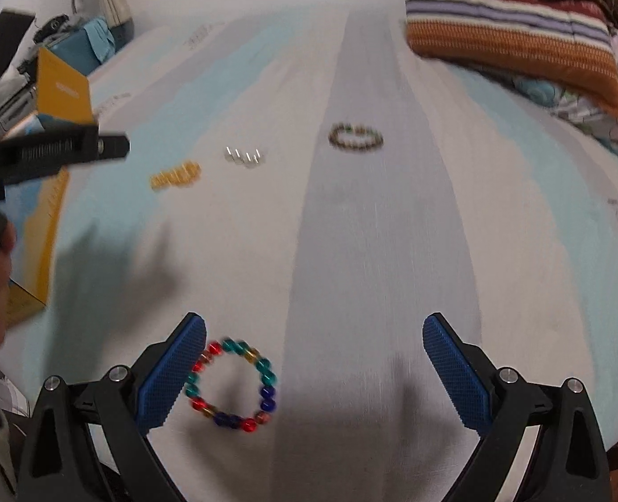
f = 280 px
The spot at pixel x=532, y=103 is farther from the camera than the spot at pixel x=425, y=251 by 25.6 cm.
The depth at the spot at pixel x=343, y=148 is 28.5 cm.
Out of the spot at pixel x=114, y=68 and the spot at pixel x=209, y=285, the one further from the camera is the spot at pixel x=114, y=68.
Straight-line distance, the spot at pixel x=425, y=251 to the spot at pixel x=209, y=285: 17.4 cm.
Between the spot at pixel x=278, y=379 and the spot at pixel x=177, y=294, the greater distance from the camera belongs to the spot at pixel x=177, y=294.
The spot at pixel x=532, y=103 and the spot at pixel x=278, y=379 sit about 83.4 cm from each other.
